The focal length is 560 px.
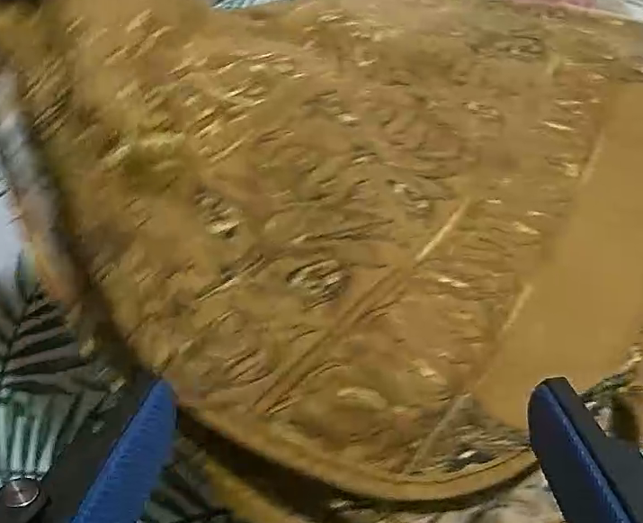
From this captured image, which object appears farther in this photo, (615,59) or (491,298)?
(615,59)

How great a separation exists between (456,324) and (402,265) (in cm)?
2.8

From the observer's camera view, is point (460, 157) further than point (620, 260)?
Yes

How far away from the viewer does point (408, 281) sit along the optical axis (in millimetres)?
183

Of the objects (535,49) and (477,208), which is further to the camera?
(535,49)

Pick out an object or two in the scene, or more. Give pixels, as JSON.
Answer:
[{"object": "gold cloth", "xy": [367, 196]}]

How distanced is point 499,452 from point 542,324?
1.98 inches

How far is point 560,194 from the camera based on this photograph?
20.8 centimetres

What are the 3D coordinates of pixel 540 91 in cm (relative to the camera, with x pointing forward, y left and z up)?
(24.9, -10.8, 8.3)

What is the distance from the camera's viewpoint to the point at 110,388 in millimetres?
198

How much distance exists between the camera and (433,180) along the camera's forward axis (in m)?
0.21

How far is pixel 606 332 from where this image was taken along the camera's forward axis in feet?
0.54

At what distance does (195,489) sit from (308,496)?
0.163 ft

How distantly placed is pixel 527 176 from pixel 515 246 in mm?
40

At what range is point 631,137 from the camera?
0.733 ft

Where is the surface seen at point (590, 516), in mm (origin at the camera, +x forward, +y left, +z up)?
(78, -44, -43)

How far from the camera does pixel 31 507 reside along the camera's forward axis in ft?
0.23

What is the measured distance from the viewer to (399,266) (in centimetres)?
18.6
